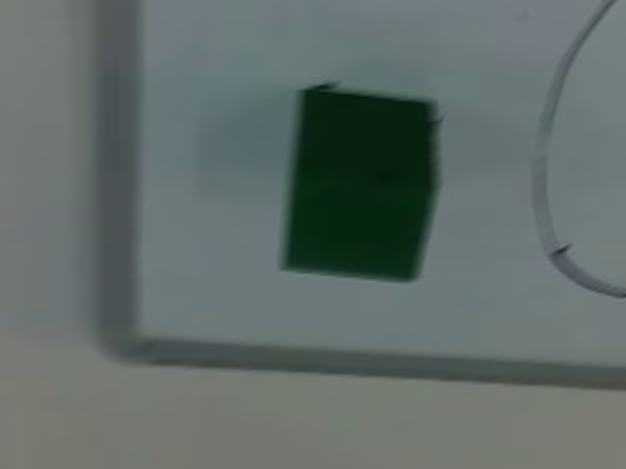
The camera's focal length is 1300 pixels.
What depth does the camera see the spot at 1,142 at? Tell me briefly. About 507 mm.
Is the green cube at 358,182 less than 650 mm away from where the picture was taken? yes
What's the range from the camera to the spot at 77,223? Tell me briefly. I'd estimate 538 mm.
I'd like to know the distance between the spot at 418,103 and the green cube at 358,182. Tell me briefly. That's roughly 51 mm.
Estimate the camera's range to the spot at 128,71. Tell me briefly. The depth is 477 mm.
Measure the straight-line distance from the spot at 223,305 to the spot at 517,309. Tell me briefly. 127 mm
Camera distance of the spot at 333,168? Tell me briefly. Roughly 447 mm.
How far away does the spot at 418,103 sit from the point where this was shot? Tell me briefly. The depth is 479 mm.
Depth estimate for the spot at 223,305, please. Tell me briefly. The depth is 571 mm.
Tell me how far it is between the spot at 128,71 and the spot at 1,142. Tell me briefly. Just about 63 mm.
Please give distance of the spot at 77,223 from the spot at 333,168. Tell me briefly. Best guess: 137 mm.
